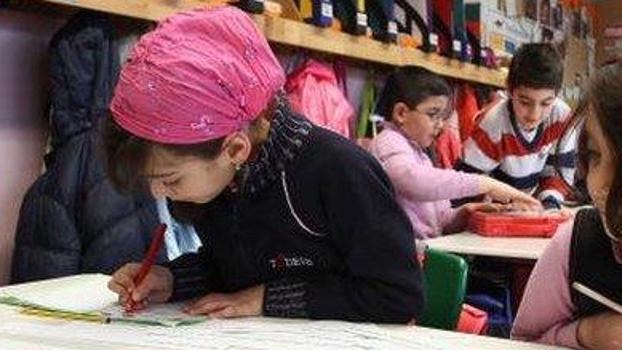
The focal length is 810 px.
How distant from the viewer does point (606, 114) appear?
98 centimetres

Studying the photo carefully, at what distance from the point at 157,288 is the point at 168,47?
1.47ft

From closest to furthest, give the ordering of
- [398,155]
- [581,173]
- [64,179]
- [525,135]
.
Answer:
[581,173], [64,179], [398,155], [525,135]

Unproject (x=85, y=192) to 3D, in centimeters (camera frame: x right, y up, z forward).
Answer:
(-58, -5, 214)

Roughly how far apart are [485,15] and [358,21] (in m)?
1.79

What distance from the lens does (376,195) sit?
1309 mm

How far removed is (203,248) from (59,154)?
0.80 m

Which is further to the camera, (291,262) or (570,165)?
(570,165)

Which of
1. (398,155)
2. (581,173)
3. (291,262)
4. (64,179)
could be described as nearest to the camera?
(581,173)

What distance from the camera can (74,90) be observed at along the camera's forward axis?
7.06ft

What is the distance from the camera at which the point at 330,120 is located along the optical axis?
297 centimetres

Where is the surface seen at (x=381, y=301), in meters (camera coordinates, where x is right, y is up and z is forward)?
(0.11, -0.20, 1.26)

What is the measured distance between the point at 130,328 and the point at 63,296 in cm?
32

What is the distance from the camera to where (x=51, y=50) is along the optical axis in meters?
2.17

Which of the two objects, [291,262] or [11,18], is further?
[11,18]

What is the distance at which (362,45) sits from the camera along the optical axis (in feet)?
10.0

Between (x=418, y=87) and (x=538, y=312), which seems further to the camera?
(x=418, y=87)

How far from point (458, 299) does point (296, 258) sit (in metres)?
0.36

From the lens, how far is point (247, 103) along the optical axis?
4.12 feet

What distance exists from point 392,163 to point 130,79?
153 cm

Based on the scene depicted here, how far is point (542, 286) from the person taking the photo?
46.7 inches

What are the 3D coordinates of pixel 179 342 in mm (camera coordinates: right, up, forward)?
(-182, -234, 1139)

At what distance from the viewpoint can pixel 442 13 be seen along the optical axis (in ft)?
12.2
